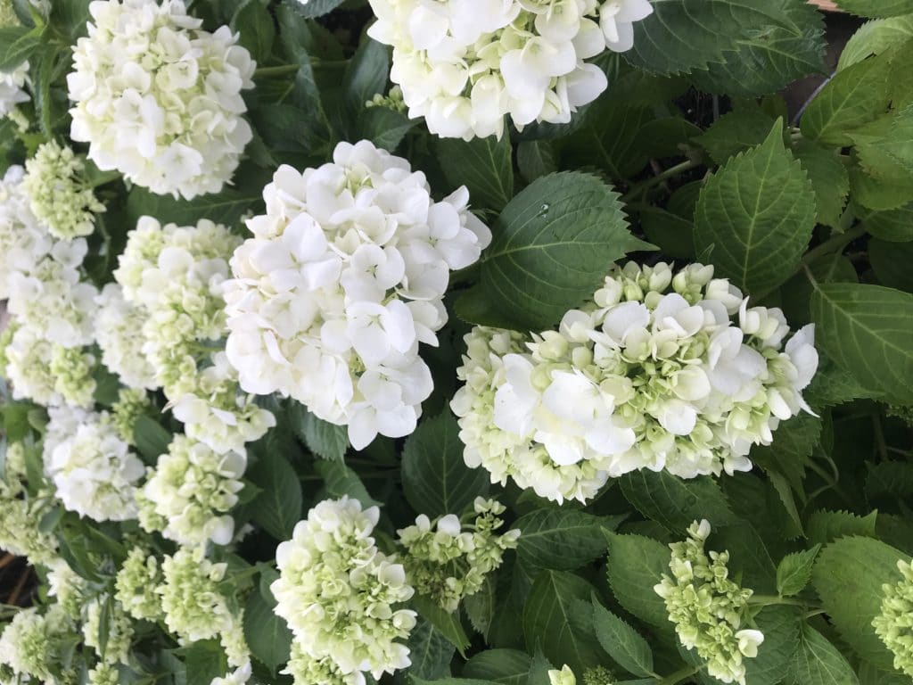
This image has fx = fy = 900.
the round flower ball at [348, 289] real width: 13.1 cm
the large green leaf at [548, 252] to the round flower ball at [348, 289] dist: 11.8 cm
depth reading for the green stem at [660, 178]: 61.6 cm
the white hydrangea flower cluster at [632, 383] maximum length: 17.0 cm
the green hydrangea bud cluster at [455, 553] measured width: 6.9 cm
